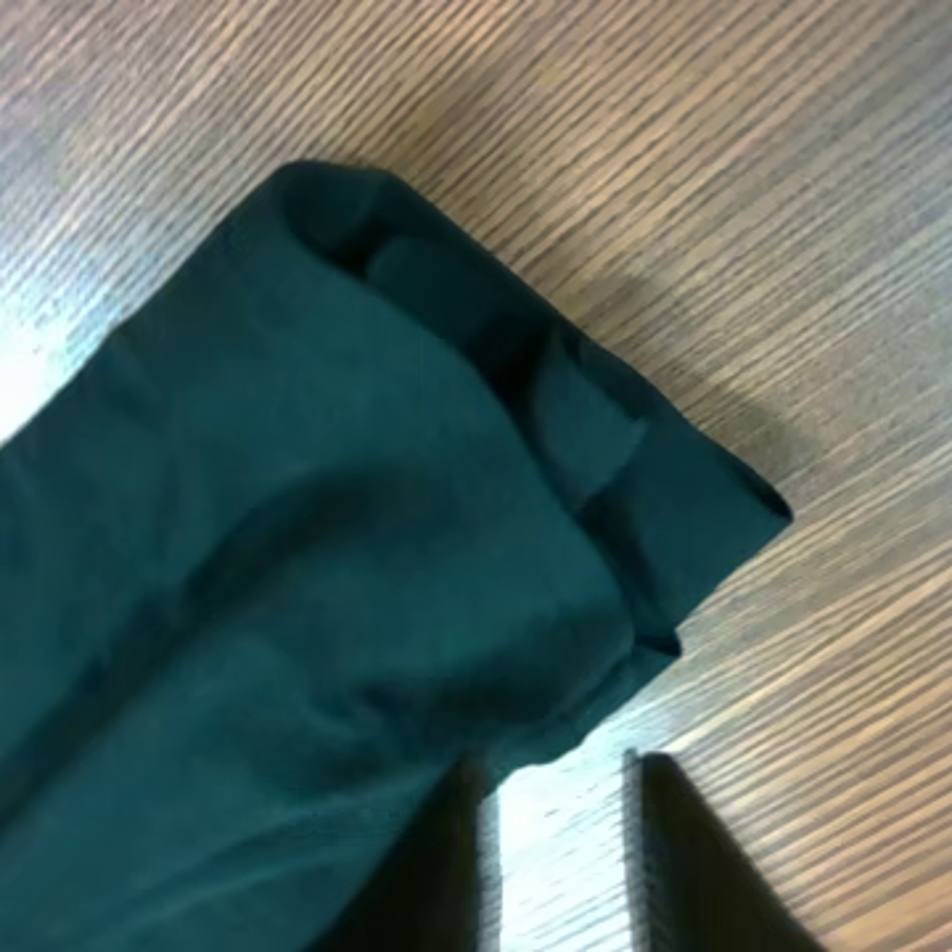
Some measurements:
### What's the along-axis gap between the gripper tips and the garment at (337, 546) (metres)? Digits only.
0.116

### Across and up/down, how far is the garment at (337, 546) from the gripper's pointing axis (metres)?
left 0.061, then down 0.035

